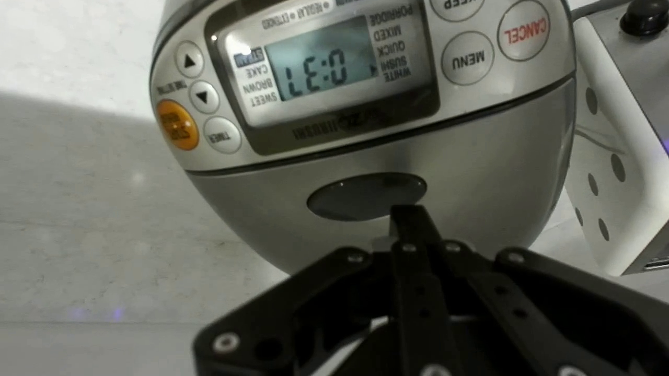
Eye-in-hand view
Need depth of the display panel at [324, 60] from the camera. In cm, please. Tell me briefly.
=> From the lens, the display panel at [324, 60] is about 15.6 centimetres away.
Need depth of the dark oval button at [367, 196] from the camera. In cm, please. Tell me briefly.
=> From the lens, the dark oval button at [367, 196] is about 18.9 centimetres away.
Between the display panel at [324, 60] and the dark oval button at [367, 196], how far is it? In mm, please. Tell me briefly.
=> From the dark oval button at [367, 196] to the display panel at [324, 60] it is 68 millimetres.
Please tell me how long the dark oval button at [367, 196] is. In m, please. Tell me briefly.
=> Measured end to end, the dark oval button at [367, 196] is approximately 0.060 metres.
